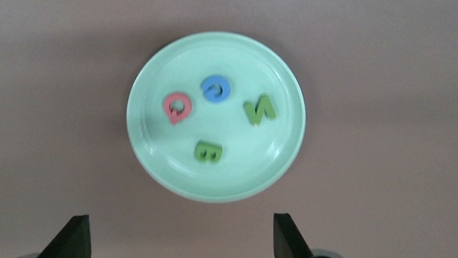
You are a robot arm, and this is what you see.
Question: In the image, should the green letter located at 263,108 move up or down to reach the mint green plate located at 258,153?
Answer: Down.

Question: Hey, can you tell me if the mint green plate located at 258,153 is wider than 10 cm? Write 1 for yes and 0 for no.
Answer: 1

